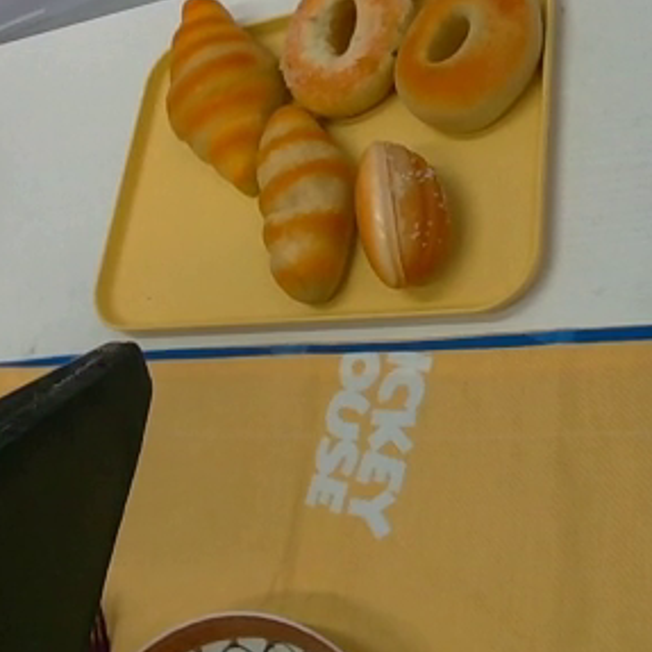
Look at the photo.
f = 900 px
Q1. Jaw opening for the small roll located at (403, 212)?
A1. 4.8 centimeters.

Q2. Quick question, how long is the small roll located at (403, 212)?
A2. 7.6 centimeters.

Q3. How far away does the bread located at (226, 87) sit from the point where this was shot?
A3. 55.8 centimeters.

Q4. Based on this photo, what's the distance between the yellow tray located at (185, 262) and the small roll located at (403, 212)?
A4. 18.6 centimeters.

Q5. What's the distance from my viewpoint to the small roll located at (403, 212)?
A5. 45.5 centimeters.

